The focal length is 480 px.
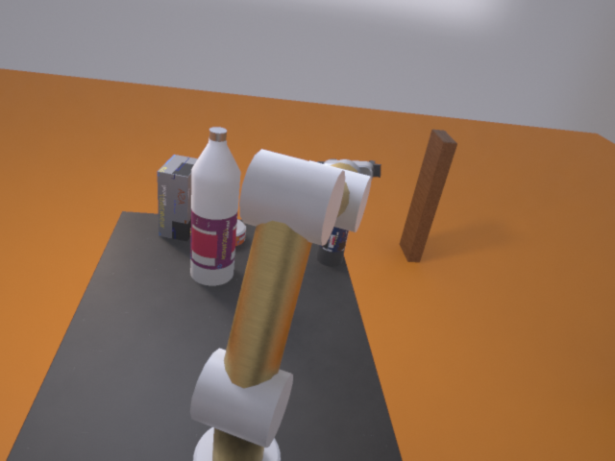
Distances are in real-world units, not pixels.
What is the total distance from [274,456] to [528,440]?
164.9 cm

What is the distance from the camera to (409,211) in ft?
9.446

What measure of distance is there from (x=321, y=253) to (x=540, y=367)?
67.13 inches

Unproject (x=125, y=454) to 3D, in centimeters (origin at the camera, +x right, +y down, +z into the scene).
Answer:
(-24.2, 29.9, 63.3)

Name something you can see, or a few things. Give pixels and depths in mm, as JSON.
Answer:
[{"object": "box", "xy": [175, 198], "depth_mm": 1021}, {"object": "bottle", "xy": [214, 211], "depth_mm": 867}]

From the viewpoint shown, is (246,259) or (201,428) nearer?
(201,428)

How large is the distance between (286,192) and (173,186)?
58.8 centimetres

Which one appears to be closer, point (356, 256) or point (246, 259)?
point (246, 259)

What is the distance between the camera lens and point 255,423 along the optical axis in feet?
1.679

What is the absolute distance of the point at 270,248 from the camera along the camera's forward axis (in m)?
0.503

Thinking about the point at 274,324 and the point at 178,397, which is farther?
the point at 178,397

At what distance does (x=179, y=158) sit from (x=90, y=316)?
0.394 meters

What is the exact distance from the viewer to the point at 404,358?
217.3 centimetres

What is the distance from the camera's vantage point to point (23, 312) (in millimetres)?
2092

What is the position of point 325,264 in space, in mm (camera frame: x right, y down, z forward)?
(40, 77, 1068)

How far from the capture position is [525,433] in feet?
6.266

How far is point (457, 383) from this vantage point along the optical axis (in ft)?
6.851

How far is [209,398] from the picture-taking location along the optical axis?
52.3 cm
